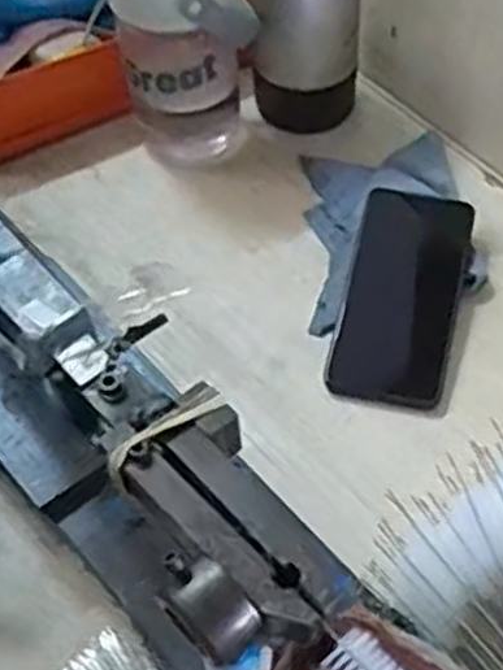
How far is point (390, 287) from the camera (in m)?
0.59
